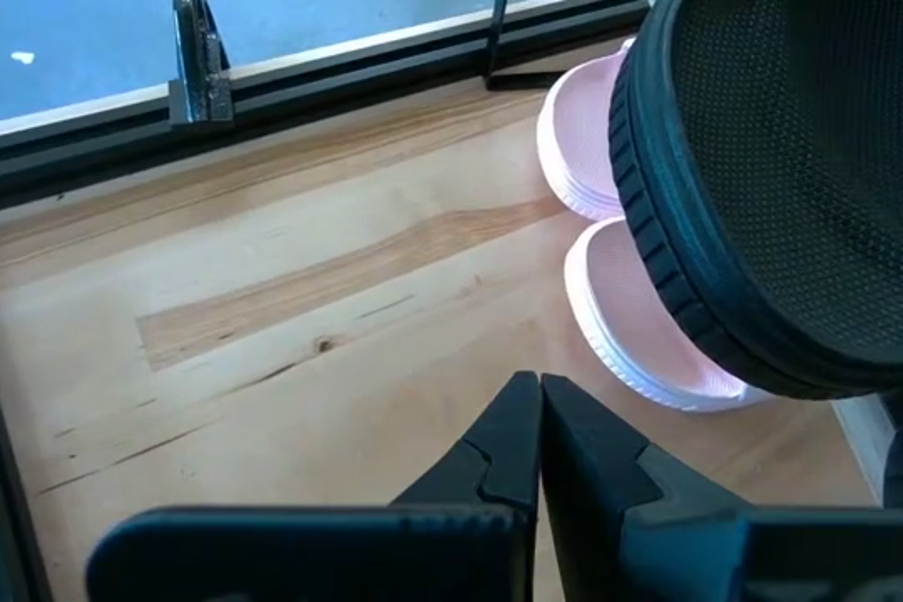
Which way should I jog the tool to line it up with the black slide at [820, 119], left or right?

right

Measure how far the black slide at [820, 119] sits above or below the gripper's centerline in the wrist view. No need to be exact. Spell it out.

up: five centimetres

